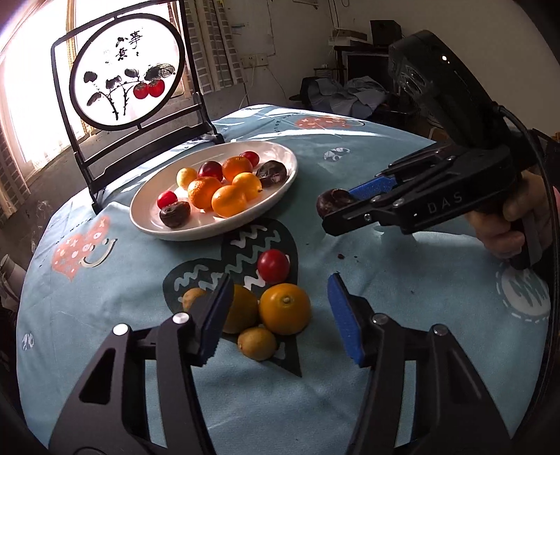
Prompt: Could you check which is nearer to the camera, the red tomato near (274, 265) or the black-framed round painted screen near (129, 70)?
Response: The red tomato is closer to the camera.

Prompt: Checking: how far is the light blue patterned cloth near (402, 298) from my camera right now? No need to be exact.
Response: Close to 150 millimeters.

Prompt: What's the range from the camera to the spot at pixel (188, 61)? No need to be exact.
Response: Depth: 386 millimeters.

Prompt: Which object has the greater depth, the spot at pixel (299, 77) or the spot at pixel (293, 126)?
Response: Looks like the spot at pixel (299, 77).

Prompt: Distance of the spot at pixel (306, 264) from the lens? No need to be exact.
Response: 197 millimeters or so.

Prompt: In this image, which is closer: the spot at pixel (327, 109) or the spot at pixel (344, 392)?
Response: The spot at pixel (344, 392), it seems.

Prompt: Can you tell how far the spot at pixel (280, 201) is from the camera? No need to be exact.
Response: The depth is 270 millimeters.

